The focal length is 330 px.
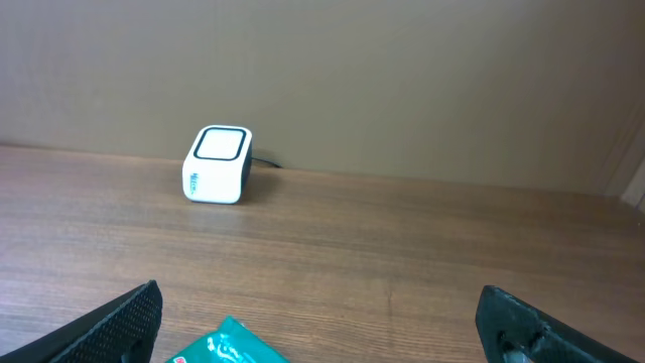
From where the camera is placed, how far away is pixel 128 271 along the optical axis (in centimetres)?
36.0

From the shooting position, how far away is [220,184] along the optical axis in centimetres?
49.0

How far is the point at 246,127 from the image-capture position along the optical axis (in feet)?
2.023

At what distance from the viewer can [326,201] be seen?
536 millimetres

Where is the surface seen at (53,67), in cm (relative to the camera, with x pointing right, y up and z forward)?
(-48.3, 20.6, 58.9)

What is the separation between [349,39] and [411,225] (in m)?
0.316

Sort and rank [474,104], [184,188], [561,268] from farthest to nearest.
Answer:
[474,104]
[184,188]
[561,268]

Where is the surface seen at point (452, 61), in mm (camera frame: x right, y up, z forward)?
(222, 200, 544)

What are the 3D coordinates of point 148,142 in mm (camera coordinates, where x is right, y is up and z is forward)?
(-337, 74, 642)

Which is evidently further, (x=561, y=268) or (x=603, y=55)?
(x=603, y=55)

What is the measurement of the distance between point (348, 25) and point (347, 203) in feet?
0.947

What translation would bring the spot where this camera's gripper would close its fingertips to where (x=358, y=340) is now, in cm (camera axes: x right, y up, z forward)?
(3.6, -11.2, 20.4)

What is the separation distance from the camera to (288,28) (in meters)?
0.537

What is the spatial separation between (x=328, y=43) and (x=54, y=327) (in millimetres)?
507

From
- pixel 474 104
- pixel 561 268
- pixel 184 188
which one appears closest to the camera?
pixel 561 268

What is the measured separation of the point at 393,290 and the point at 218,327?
0.609ft

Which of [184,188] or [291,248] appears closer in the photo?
[291,248]

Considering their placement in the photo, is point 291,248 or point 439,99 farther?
point 439,99

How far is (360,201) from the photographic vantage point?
21.38 inches

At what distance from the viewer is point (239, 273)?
0.369m

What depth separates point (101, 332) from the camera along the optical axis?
6.9 cm

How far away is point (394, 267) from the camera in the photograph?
0.396 m

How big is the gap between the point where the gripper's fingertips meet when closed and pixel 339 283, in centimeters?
28.2

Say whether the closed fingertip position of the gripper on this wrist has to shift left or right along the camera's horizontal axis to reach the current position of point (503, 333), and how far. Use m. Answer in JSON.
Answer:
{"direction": "right", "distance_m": 0.047}

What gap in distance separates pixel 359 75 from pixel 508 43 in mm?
245

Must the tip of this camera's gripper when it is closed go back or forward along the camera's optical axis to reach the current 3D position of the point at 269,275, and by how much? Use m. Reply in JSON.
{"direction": "forward", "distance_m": 0.274}

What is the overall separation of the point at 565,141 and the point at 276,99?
53.2cm
